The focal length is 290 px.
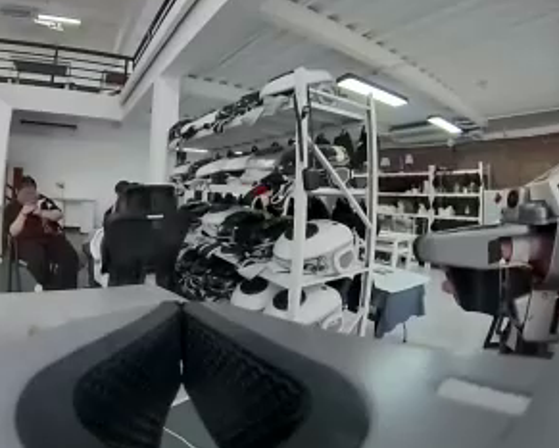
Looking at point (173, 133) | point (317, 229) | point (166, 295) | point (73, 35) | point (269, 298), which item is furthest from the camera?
point (73, 35)

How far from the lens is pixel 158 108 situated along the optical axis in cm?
280.7

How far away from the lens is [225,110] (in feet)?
6.419

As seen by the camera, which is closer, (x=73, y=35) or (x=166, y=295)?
(x=166, y=295)

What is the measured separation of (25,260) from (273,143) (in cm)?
231.3

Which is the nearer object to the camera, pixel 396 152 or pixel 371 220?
pixel 371 220

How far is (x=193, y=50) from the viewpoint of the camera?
226.6 cm

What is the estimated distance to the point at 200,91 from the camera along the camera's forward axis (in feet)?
11.642

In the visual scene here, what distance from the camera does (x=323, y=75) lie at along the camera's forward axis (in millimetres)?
1554

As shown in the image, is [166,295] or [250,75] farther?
[250,75]

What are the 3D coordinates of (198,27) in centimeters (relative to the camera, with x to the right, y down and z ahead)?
(-55.7, -154.9, 191.1)

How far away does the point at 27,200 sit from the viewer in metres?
1.856

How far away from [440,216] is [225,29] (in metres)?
5.640

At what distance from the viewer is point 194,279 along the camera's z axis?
7.602 ft

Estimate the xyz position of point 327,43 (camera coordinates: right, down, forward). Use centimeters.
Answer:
(51.2, -155.0, 234.5)

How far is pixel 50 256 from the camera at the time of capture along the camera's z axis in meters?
1.935

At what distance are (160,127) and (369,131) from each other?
7.132 feet

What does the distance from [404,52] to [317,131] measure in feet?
6.251

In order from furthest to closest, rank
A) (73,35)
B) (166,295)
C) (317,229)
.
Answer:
(73,35) → (317,229) → (166,295)

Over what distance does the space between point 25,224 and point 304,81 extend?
240.5 cm

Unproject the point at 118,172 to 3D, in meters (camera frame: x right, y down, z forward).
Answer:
(-3.391, -1.036, 5.465)

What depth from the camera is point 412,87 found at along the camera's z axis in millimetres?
3459

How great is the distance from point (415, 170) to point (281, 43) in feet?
14.674
